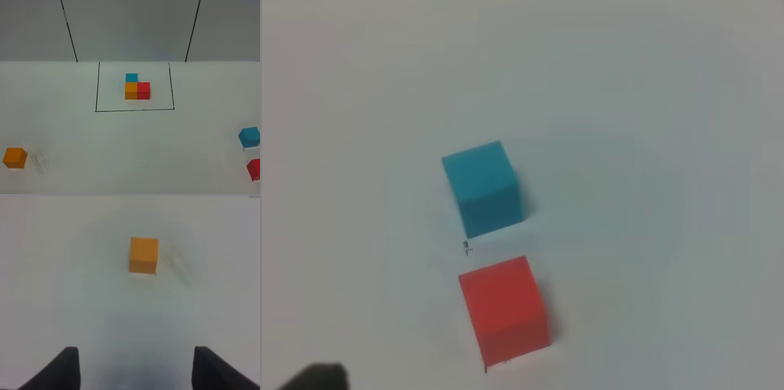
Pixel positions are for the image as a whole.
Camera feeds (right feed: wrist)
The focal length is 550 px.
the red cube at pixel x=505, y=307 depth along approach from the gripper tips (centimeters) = 17.3
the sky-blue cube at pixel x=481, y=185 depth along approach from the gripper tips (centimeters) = 24.1
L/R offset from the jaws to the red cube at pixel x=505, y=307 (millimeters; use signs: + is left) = +25
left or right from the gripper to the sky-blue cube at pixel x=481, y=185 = left
